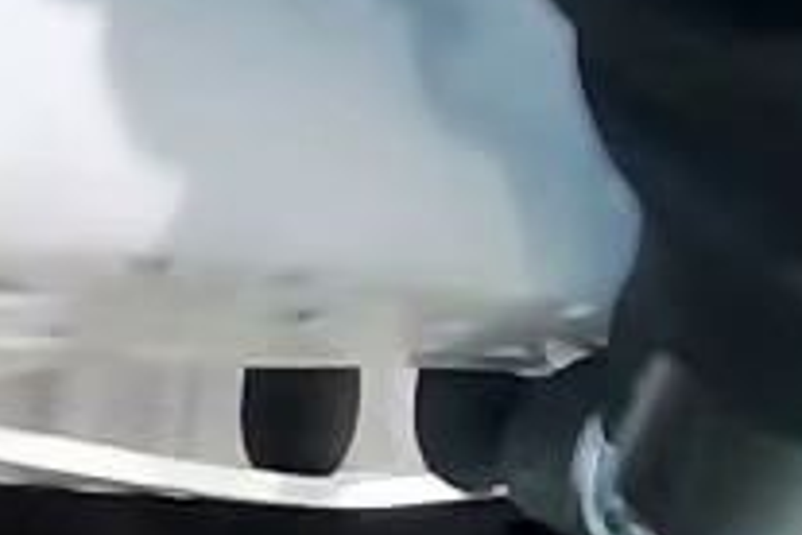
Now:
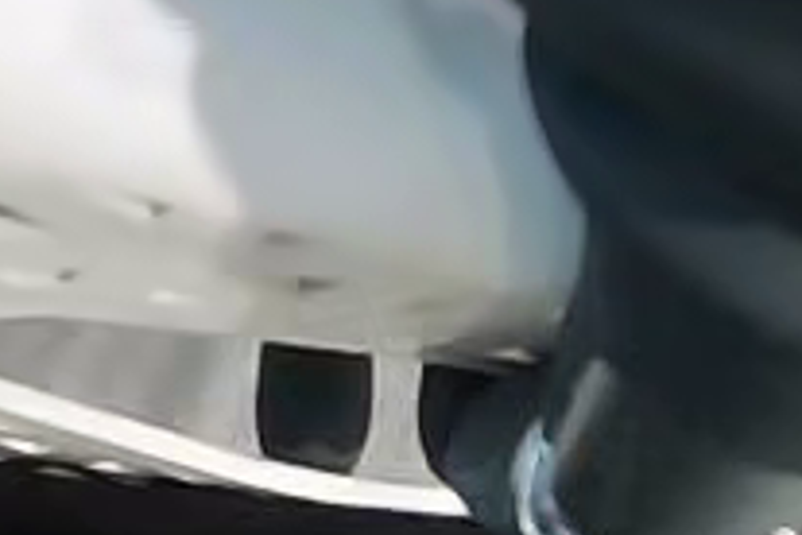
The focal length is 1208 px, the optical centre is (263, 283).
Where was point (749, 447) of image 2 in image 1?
on the gripper
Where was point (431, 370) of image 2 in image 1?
on the gripper
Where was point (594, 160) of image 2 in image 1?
on the gripper
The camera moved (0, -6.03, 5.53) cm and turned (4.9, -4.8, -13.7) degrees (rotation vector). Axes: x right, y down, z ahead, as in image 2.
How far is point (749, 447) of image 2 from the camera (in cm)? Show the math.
Same point in image 1: it moves with the camera, so can't triangulate
Depth ≈ 8.8 cm
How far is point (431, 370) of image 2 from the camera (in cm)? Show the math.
Same point in image 1: it moves with the camera, so can't triangulate
Depth ≈ 11.0 cm
